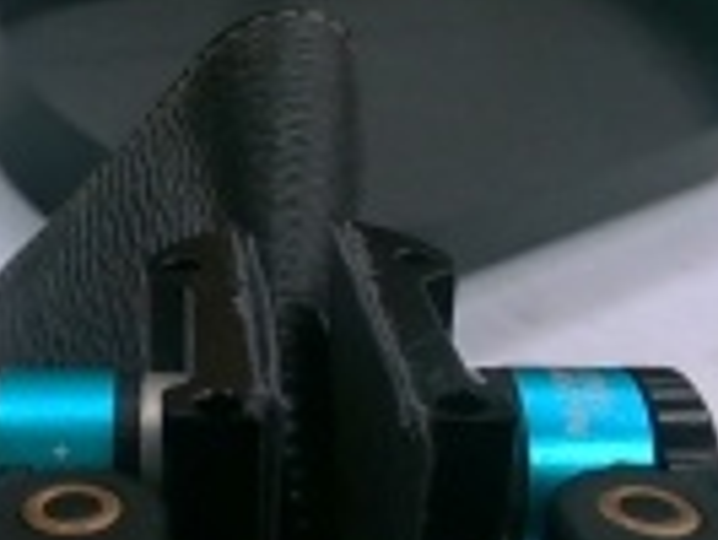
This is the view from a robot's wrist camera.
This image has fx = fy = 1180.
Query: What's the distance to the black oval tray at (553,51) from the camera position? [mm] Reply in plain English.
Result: The image puts the black oval tray at (553,51) at a depth of 428 mm.
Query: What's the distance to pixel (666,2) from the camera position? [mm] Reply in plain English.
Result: The image puts pixel (666,2) at a depth of 465 mm.
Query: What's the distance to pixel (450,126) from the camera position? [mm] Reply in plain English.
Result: The image puts pixel (450,126) at a depth of 368 mm.
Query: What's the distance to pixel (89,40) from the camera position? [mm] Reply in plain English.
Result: The image puts pixel (89,40) at a depth of 331 mm.
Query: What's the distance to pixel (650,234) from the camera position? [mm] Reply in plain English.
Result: The image puts pixel (650,234) at a depth of 367 mm.
